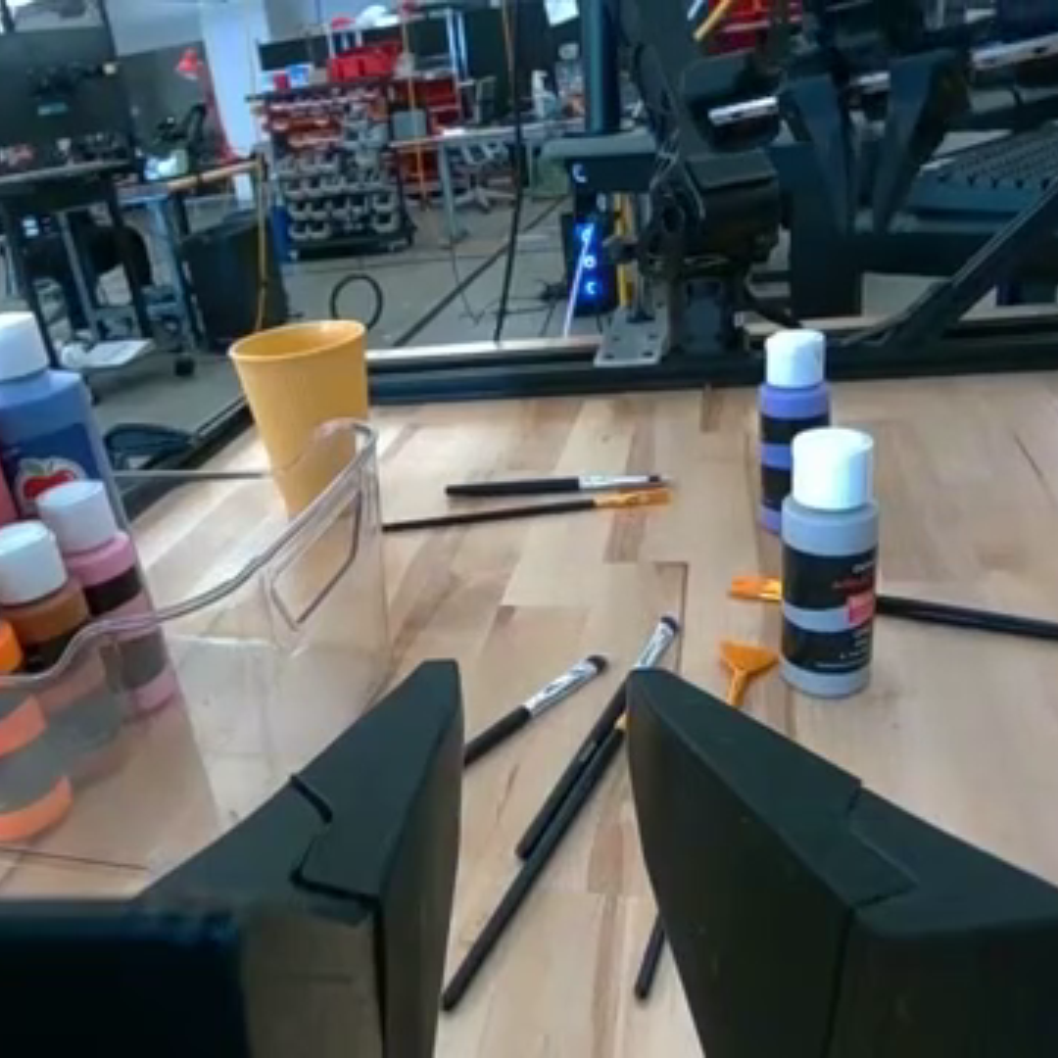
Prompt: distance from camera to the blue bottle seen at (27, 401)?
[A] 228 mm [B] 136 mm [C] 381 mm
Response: [C]

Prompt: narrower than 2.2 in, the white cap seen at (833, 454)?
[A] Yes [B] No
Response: [A]

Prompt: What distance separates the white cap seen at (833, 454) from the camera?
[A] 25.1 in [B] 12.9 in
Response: [B]

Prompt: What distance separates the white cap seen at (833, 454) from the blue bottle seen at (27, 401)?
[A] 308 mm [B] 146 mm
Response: [A]

